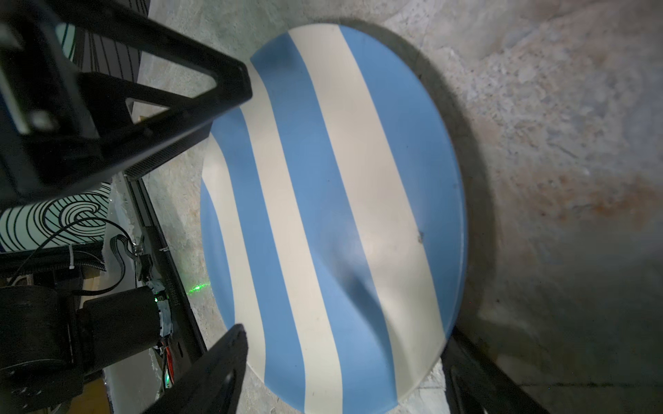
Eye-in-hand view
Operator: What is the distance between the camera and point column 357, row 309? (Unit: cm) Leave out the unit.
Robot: 11.5
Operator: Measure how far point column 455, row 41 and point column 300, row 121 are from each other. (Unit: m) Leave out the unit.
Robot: 0.080
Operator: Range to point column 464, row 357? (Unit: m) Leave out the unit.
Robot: 0.077
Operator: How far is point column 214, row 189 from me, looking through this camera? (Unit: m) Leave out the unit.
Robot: 0.187
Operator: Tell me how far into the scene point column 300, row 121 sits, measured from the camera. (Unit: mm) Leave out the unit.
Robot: 131
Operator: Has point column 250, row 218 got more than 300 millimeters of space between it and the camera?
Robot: Nope
